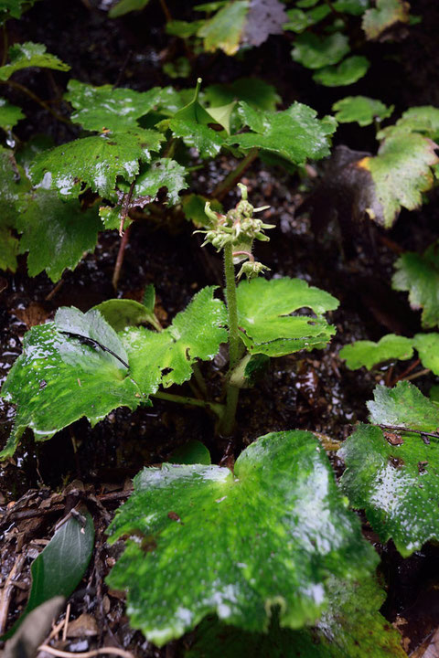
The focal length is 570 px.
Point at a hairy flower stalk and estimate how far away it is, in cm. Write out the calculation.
Pixel: (236, 254)
Endpoints: (229, 435), (240, 183)
Size in pixels = √((240 − 229)² + (435 − 183)²) = 252 px
Real size ≈ 11.0 cm
Distance = focal length × real size ÷ size in pixels = 570 × 11.0 ÷ 252 = 24.9 cm
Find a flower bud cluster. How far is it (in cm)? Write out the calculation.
Pixel: (238, 232)
Endpoints: (238, 184), (254, 276)
Size in pixels = √((254 − 238)² + (276 − 184)²) = 93 px
Real size ≈ 4.0 cm
Distance = focal length × real size ÷ size in pixels = 570 × 4.0 ÷ 93 = 24.5 cm
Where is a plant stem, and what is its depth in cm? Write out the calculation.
Pixel: (232, 343)
Endpoints: (229, 434), (230, 244)
Size in pixels = √((230 − 229)² + (434 − 244)²) = 190 px
Real size ≈ 9.5 cm
Distance = focal length × real size ÷ size in pixels = 570 × 9.5 ÷ 190 = 28.5 cm
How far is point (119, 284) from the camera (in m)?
0.369
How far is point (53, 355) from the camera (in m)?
0.270
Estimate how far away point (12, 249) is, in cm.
32.9
